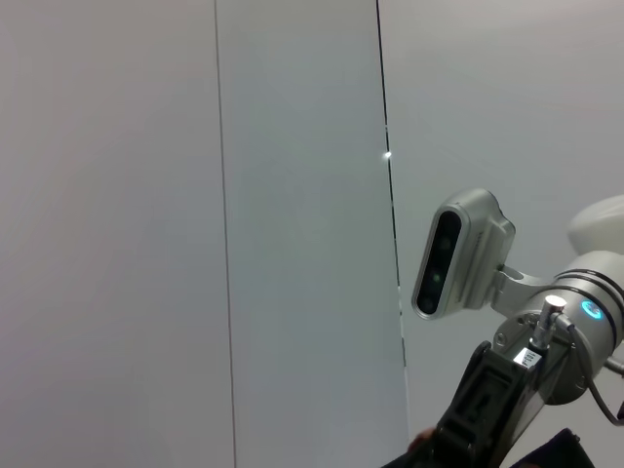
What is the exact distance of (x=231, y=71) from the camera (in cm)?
65.1

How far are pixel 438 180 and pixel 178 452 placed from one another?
553mm

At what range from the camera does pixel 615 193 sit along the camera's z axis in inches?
30.57

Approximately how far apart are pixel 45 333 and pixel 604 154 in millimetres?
698

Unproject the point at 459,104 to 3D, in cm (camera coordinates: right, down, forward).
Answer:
(22.7, -19.5, 88.0)

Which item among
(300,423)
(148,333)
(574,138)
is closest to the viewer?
(148,333)

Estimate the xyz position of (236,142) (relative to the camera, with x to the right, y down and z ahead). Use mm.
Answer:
(-75, -102, 644)

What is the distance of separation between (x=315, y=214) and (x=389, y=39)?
0.362 metres

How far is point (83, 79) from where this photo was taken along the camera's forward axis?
494 millimetres

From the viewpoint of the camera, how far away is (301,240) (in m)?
0.723

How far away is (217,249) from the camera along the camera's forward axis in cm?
60.3

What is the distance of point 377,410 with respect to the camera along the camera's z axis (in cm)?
82.8

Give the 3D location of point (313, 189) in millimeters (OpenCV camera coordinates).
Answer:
(10, -60, 757)

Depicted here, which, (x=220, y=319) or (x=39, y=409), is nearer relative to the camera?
(x=39, y=409)

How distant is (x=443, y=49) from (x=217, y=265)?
52.2 centimetres

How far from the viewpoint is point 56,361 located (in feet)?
1.470

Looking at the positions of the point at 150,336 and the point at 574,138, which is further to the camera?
the point at 574,138

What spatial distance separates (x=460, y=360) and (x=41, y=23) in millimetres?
685

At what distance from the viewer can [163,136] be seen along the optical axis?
558 mm

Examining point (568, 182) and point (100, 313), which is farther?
point (568, 182)

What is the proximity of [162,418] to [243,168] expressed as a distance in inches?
10.71

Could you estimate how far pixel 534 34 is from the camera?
2.739ft

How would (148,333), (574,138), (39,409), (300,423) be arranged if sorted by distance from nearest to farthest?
(39,409)
(148,333)
(300,423)
(574,138)
